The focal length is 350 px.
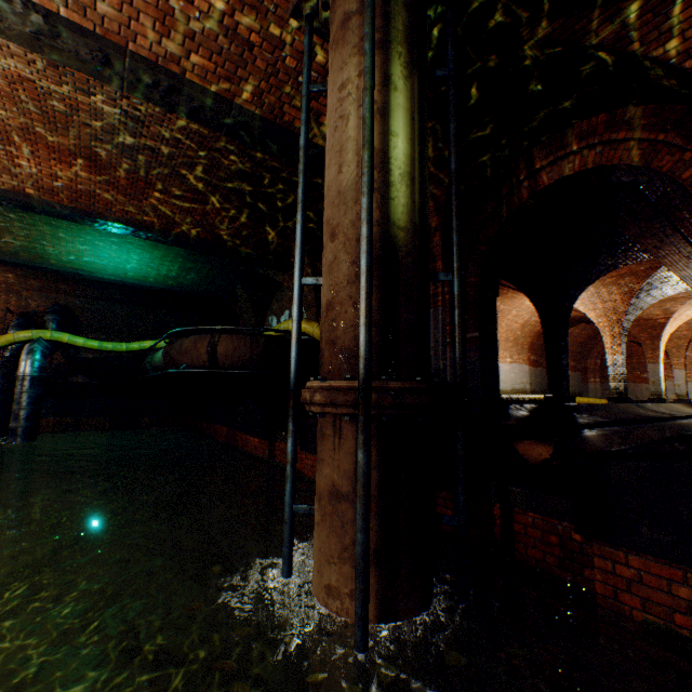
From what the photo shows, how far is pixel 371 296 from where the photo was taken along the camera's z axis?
99.1 inches

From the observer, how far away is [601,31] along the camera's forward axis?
3.94 m

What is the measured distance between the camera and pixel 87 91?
4.89 meters

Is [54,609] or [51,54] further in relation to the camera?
[54,609]

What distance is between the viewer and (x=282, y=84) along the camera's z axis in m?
4.68

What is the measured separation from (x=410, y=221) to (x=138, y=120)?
205 inches

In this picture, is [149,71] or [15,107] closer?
[149,71]

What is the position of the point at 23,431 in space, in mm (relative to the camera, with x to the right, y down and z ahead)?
(-9561, 2546, 10250)

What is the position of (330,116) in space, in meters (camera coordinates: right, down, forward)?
(-0.15, -2.22, 3.34)

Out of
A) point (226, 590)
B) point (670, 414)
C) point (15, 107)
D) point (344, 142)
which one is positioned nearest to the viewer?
point (344, 142)

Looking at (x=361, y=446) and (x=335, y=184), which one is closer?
(x=361, y=446)

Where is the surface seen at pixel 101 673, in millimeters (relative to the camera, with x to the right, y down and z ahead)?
(-4927, 6580, 6961)

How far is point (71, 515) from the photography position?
12875mm

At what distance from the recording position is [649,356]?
16.2m

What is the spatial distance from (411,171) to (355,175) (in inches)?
19.5

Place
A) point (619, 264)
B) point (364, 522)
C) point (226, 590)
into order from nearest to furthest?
point (364, 522)
point (226, 590)
point (619, 264)

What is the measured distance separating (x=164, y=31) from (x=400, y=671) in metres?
6.61

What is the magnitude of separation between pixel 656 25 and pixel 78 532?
736 inches

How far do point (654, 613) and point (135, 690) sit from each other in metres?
8.66

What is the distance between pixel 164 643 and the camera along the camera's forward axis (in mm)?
7527

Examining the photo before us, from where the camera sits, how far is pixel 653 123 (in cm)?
460

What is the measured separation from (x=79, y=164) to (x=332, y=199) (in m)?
6.57

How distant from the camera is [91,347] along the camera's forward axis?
13.1 meters
